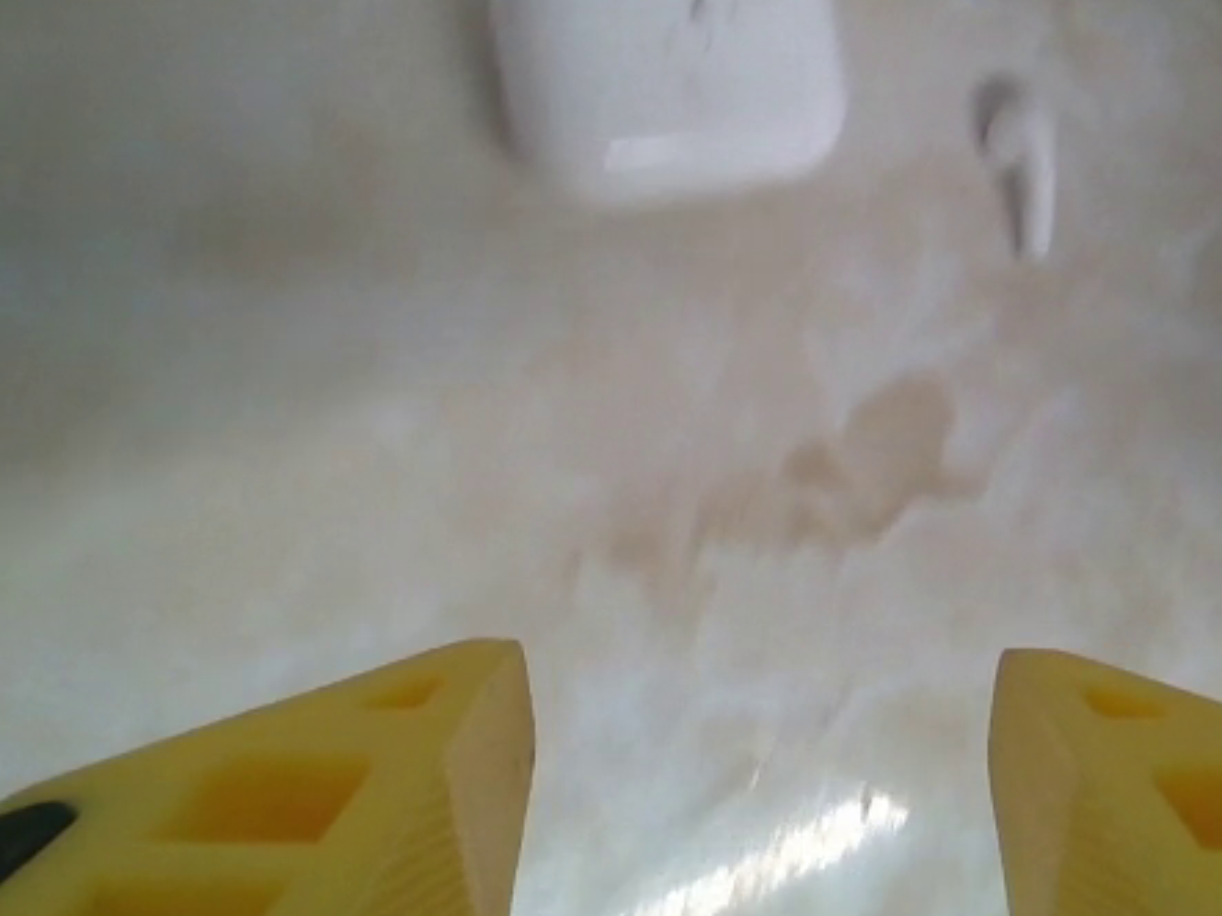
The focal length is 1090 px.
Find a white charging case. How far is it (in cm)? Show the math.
Location: (666, 48)
Opposite edges: (503, 77), (833, 27)
Apparent size = √((833 − 503)² + (77 − 27)²) = 334 px
Real size ≈ 5.6 cm
Distance = focal length × real size ÷ apparent size = 1090 × 5.6 ÷ 334 = 18.3 cm
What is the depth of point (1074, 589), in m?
0.23
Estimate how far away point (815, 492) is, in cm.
19.9
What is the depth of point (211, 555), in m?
0.15
